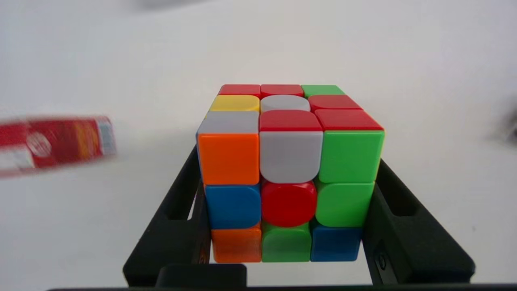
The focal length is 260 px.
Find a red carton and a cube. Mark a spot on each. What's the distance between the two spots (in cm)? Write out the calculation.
Red carton: at (43, 142), depth ≈ 16.5 cm
Cube: at (286, 241), depth ≈ 10.2 cm
Gap across the image ≈ 15.5 cm
Depth gap = 16.5 − 10.2 = 6.3 cm
Distance = √(gap across the image² + depth gap²) = √(15.5² + 6.3²) = 16.7 cm
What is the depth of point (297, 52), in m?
0.234
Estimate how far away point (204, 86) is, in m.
0.238
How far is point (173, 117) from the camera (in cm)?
24.1
